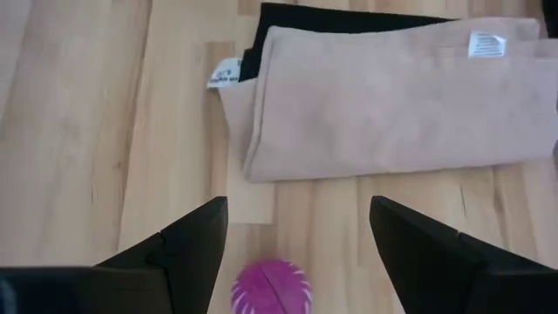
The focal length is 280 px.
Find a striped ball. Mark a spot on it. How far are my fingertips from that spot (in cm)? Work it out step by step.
Where the fingertips would meet: pixel (305, 208), depth ≈ 10.9 cm
Striped ball: pixel (272, 291), depth ≈ 19.0 cm
Forward = object depth − fingertip depth = 19.0 − 10.9 = 8.1 cm
Right of the fingertips ≈ -1.4 cm
Down from the fingertips ≈ 7.0 cm
Straight-line distance = √(forward² + right² + down²) = √(8.1² + (-1.4)² + 7.0²) = 10.8 cm
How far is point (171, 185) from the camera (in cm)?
25.6
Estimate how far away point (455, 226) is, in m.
0.231
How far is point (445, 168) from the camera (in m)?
0.237
